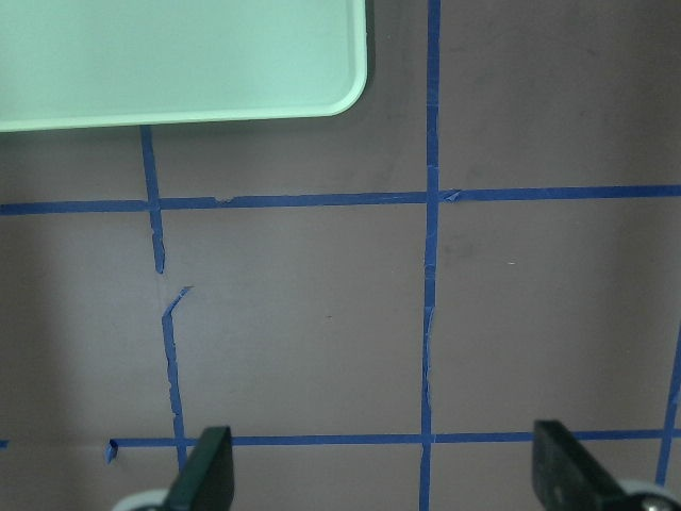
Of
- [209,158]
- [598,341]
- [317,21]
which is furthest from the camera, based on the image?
[598,341]

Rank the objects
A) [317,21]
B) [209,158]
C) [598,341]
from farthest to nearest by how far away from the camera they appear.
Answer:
[598,341], [209,158], [317,21]

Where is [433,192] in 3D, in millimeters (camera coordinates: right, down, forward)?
(80, -57, 429)

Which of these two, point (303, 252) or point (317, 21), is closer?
point (317, 21)

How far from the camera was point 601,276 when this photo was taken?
1.468 feet

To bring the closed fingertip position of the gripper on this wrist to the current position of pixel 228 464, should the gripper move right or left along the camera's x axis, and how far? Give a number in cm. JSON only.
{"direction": "left", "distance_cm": 4.5}

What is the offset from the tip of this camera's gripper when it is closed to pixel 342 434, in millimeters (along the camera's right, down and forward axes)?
(-12, 119, 330)

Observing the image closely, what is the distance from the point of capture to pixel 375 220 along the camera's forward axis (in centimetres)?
43.6

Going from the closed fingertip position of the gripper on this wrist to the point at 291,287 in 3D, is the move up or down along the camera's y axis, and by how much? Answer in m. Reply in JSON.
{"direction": "up", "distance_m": 0.030}

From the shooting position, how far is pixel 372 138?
0.418m

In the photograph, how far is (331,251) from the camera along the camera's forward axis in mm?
443

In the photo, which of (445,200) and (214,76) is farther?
(445,200)

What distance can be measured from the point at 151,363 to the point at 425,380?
262 millimetres

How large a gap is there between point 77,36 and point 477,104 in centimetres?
33.1

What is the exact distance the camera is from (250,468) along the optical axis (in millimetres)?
501

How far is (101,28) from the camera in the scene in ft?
1.298

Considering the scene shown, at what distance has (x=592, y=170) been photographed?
424 mm

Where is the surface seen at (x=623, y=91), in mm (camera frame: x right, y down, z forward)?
(233, -138, 407)

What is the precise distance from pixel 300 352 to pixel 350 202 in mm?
150

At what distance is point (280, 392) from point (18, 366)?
253 millimetres

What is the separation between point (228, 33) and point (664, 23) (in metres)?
0.351

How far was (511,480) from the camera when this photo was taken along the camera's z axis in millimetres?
502

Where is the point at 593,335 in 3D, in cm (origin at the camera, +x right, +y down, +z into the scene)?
(23.5, 7.4, 46.2)

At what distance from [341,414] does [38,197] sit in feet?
1.116

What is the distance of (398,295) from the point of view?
1.487 ft

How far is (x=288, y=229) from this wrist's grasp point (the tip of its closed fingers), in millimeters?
296
